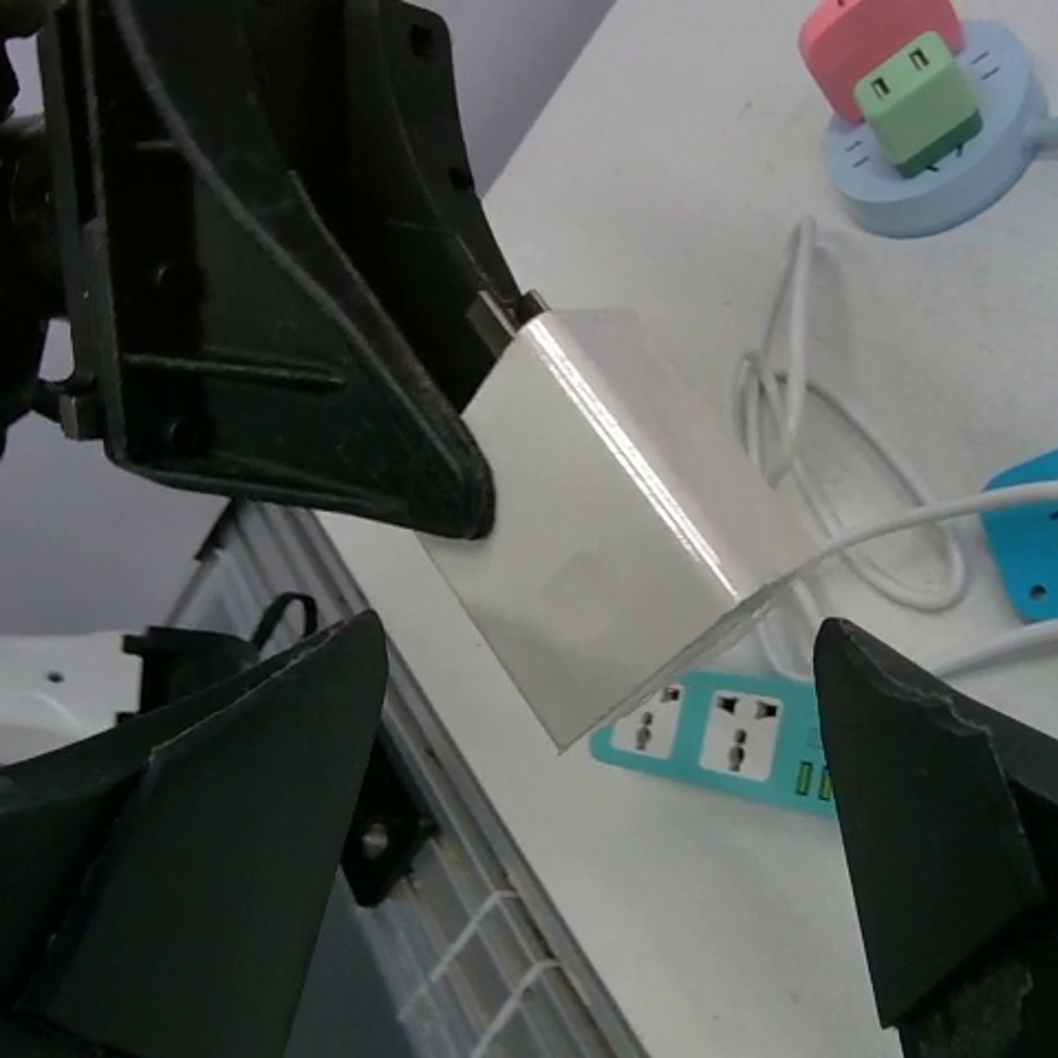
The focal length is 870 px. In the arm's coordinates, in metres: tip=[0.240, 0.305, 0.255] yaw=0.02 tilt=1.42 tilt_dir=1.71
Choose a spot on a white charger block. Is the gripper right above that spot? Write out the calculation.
White charger block: pixel (638, 549)
Spot straight below the gripper: (599, 638)
Offset right in the picture ~ 0.021 m
Offset up in the picture ~ 0.005 m
Picture right, in the arm's axes = (cos(yaw), sin(yaw)) = (cos(0.02), sin(0.02)) = (1.000, 0.020)
Picture up, in the arm's axes = (-sin(yaw), cos(yaw)) = (-0.020, 1.000)
Move = offset right * picture right + offset up * picture up = 0.021 * (1.000, 0.020) + 0.005 * (-0.020, 1.000) = (0.021, 0.005) m
Target = tip + move = (0.240, 0.305) + (0.021, 0.005) = (0.261, 0.310) m
Distance to move = sqrt(0.021**2 + 0.005**2) = 0.022 m
Lined up (within 0.02 m)? 0.022 >= 0.02, so no
